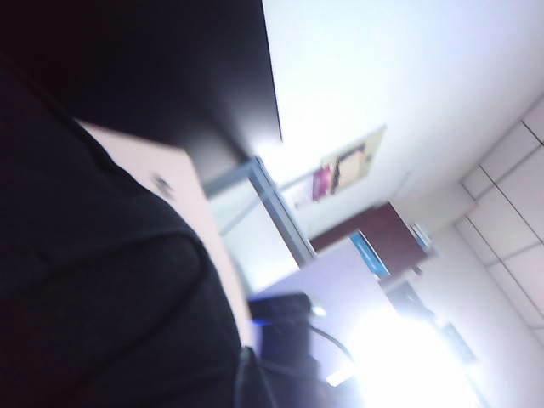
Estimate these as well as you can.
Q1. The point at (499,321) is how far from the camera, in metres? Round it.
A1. around 2.82 metres

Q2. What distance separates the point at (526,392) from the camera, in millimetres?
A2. around 2646 millimetres

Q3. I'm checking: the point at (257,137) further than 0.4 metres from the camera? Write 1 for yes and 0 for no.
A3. 1

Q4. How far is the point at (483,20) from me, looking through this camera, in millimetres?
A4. around 988 millimetres

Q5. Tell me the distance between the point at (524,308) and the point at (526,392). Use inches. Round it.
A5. around 22 inches

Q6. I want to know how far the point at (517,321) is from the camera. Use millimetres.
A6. around 2823 millimetres

